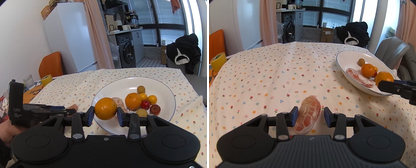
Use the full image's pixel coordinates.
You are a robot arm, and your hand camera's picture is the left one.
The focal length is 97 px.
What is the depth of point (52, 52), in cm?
115.7
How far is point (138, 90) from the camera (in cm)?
26.4
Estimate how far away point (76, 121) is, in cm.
7.7
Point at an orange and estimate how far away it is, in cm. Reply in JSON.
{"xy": [105, 108], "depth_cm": 12.6}
